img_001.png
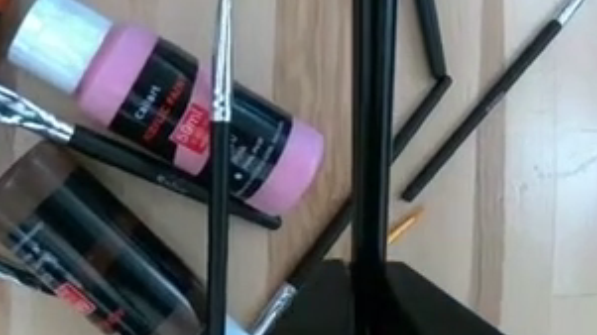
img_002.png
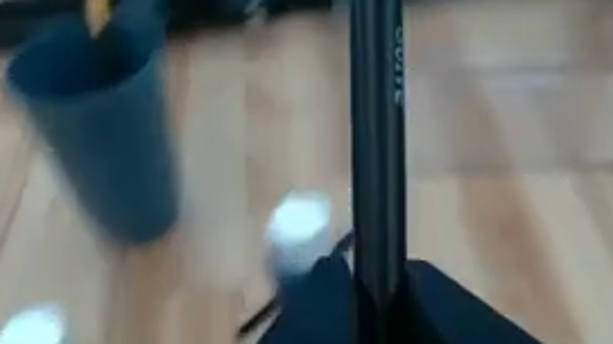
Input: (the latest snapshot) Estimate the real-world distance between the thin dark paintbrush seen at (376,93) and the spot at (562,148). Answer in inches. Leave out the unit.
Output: 16.5
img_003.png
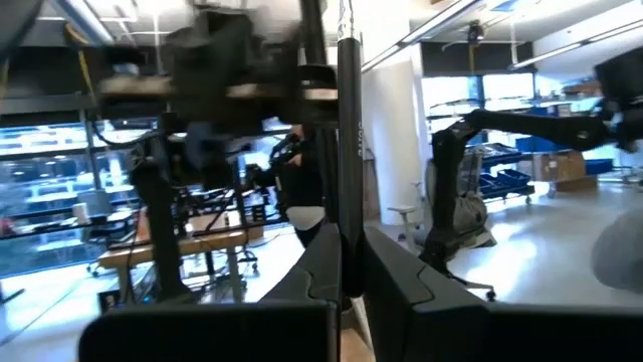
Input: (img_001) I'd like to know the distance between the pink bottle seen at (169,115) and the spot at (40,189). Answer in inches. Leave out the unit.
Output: 1.7
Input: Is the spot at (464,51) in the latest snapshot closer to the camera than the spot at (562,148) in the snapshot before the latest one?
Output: No.
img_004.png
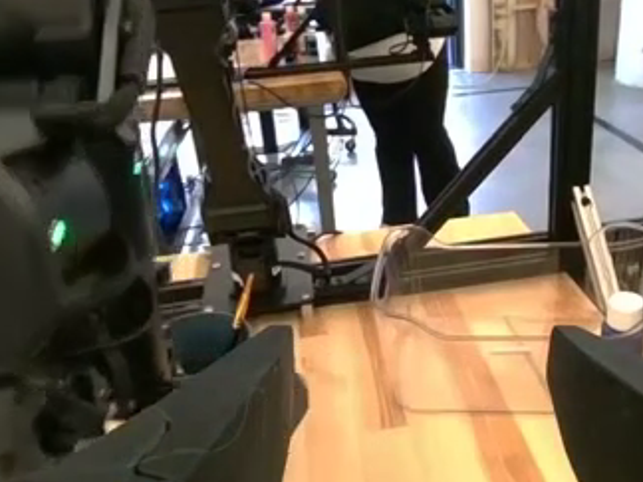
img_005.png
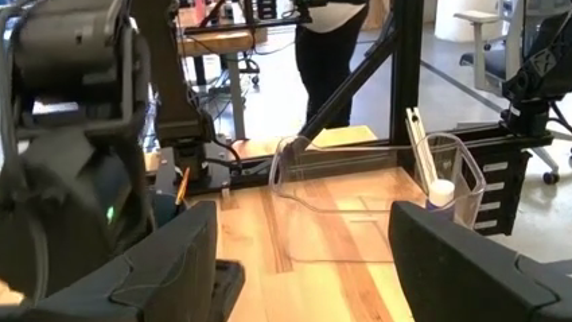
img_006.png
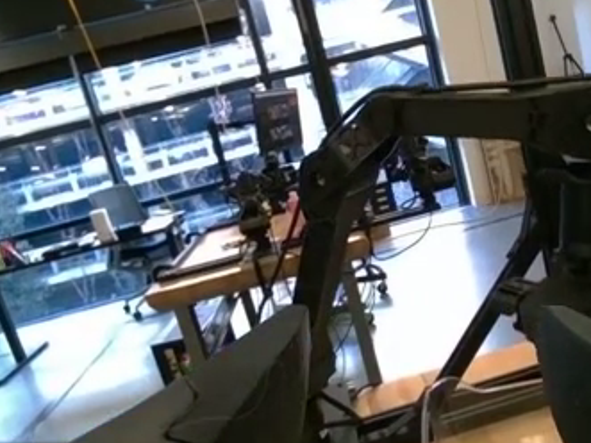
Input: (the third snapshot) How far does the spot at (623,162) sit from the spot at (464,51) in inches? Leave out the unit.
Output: 113.3
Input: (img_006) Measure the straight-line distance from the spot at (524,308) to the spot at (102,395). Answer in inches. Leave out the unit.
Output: 132.7
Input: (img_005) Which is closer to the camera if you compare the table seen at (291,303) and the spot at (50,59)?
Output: spot at (50,59)
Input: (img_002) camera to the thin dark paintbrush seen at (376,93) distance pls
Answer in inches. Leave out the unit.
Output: 3.8
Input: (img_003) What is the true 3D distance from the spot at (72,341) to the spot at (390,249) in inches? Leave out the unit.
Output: 130.0
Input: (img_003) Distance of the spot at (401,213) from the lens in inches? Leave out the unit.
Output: 89.2
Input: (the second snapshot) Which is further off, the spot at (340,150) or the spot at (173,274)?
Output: spot at (340,150)
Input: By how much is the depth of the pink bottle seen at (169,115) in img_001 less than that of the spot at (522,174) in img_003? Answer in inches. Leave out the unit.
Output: 184.5
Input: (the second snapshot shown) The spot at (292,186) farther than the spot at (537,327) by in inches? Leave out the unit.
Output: 3.9
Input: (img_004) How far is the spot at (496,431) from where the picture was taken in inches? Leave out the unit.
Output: 20.6
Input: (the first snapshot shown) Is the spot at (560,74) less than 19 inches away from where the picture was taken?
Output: Yes.
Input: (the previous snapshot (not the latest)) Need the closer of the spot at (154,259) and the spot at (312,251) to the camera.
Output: spot at (154,259)
